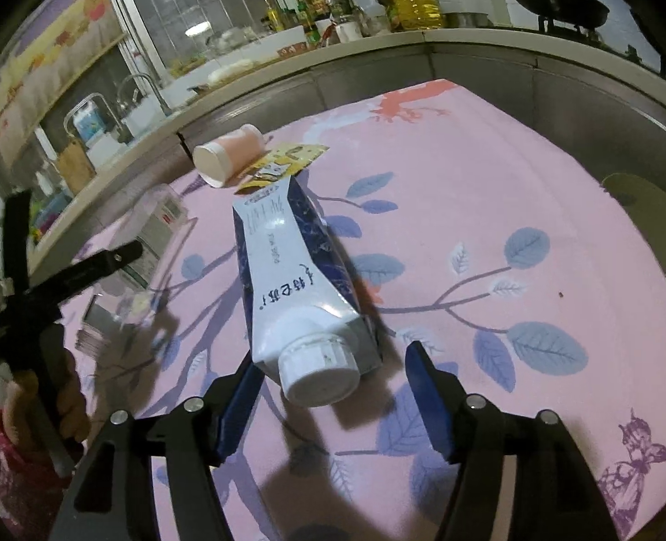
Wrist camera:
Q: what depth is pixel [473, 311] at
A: approx. 12.1cm
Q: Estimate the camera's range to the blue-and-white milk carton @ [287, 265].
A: approx. 11.8cm
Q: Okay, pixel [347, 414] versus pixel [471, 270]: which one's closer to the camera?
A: pixel [347, 414]
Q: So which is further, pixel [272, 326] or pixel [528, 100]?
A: pixel [528, 100]
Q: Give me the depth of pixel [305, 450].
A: approx. 10.6cm
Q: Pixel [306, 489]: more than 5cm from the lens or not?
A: yes
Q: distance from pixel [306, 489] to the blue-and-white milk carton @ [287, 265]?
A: approx. 10.5cm
